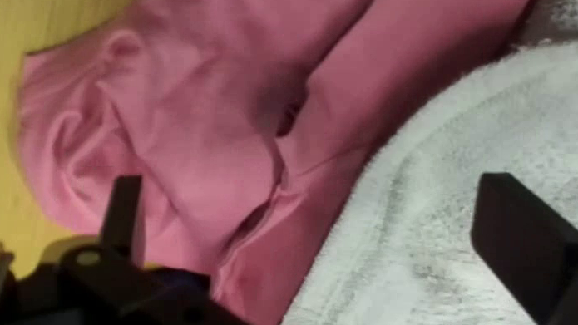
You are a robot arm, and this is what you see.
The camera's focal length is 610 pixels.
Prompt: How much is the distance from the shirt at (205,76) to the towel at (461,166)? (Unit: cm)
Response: 11.0

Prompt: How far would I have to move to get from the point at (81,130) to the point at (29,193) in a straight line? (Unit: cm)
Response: 5.0

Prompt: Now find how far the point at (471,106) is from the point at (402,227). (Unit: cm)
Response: 6.0

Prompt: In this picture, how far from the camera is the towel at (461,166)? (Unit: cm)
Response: 25.9

